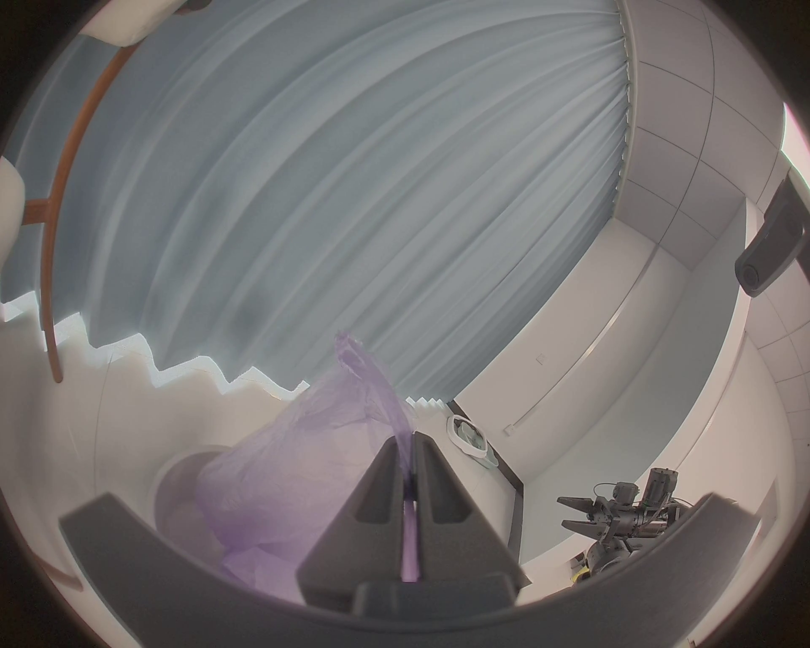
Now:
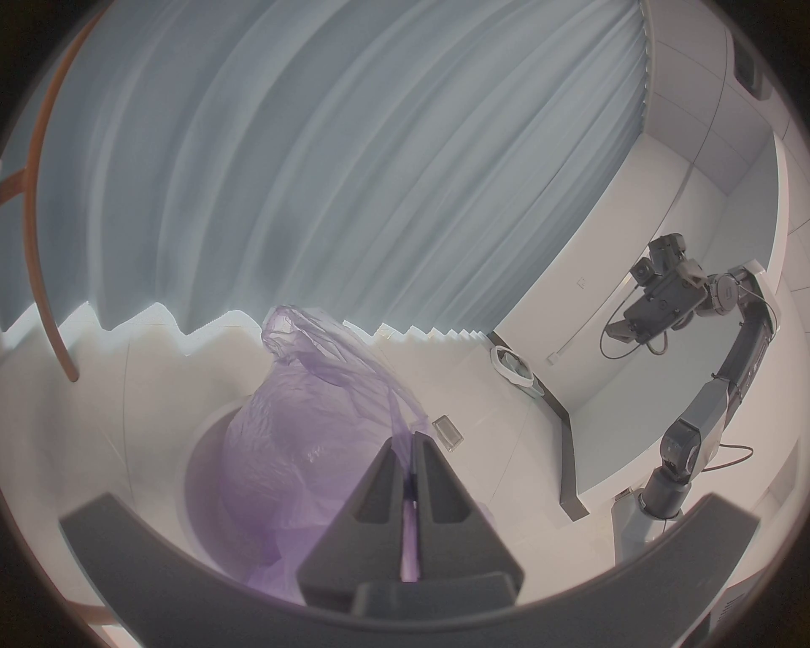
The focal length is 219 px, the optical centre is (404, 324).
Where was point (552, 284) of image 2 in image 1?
[513, 358]
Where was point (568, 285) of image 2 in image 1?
[528, 360]
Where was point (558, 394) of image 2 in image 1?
[513, 465]
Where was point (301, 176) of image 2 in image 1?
[278, 259]
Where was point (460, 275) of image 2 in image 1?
[417, 350]
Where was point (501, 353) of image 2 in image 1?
[458, 423]
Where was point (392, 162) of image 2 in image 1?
[359, 254]
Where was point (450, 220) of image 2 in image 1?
[407, 305]
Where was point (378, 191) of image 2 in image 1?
[344, 277]
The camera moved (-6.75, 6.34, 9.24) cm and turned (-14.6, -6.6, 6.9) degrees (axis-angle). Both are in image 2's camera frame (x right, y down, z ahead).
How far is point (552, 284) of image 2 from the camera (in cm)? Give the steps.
In image 1: (513, 358)
Lens distortion: too large to triangulate
Depth ≈ 168.5 cm
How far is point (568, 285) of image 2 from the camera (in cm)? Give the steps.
In image 1: (528, 360)
Lens distortion: too large to triangulate
Depth ≈ 160.5 cm
